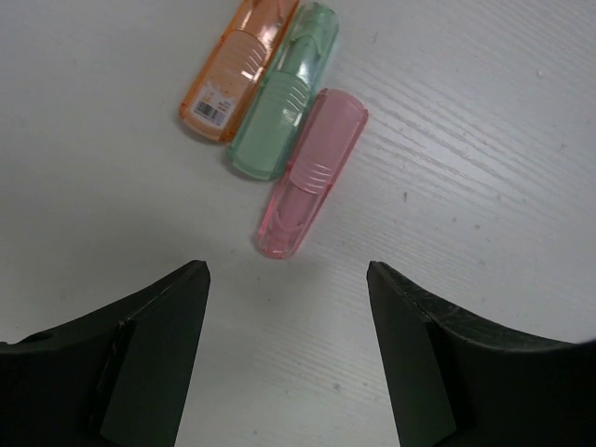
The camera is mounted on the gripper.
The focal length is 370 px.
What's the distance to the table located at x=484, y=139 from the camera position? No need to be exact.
About 19 cm.
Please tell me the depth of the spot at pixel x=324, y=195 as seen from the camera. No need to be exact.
About 18 cm.
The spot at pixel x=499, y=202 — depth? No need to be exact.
About 19 cm.
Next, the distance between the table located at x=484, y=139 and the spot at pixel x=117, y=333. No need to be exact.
About 19 cm.
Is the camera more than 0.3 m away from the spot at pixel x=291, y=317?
No.
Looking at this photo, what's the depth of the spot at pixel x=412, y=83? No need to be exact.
About 18 cm.
